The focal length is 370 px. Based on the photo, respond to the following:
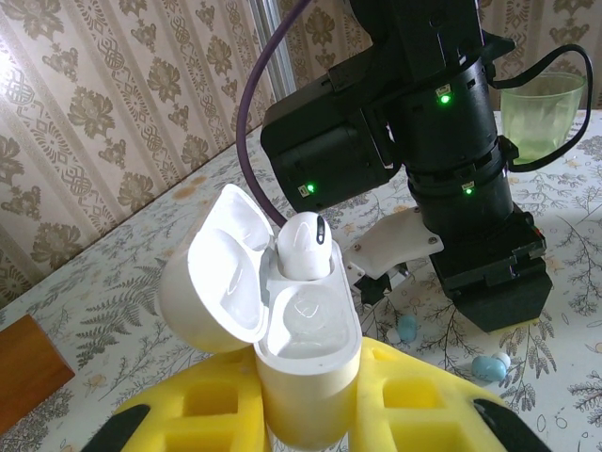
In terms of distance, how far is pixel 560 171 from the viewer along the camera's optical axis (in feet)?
1.413

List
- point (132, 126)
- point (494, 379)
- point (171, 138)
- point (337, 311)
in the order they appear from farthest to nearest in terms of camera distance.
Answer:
1. point (171, 138)
2. point (132, 126)
3. point (494, 379)
4. point (337, 311)

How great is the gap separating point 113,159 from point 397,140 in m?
0.499

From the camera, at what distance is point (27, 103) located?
0.464 meters

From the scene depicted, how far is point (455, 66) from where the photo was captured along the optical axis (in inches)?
7.00

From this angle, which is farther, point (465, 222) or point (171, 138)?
point (171, 138)

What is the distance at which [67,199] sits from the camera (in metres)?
0.517

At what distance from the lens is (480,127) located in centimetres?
19.5

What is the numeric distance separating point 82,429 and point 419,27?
1.191 feet

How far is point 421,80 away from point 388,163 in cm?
4.6

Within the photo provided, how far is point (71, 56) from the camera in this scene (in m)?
0.497

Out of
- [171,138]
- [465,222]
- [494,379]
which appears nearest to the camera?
[465,222]

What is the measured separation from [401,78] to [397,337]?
202 mm

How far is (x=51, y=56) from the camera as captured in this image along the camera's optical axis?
0.477 metres

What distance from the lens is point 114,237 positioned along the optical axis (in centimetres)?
54.1

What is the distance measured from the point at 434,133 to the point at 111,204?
0.530 metres

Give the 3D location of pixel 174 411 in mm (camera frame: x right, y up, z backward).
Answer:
(-22, -31, -62)

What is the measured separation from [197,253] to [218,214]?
0.064 feet

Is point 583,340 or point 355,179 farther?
point 583,340

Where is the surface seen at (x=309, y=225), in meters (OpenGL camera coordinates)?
(0.001, 0.000, -0.096)

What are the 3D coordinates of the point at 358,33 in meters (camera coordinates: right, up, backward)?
(0.106, 0.373, -0.704)

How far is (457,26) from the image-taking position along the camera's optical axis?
15.6 cm

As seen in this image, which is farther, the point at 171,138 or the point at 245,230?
the point at 171,138
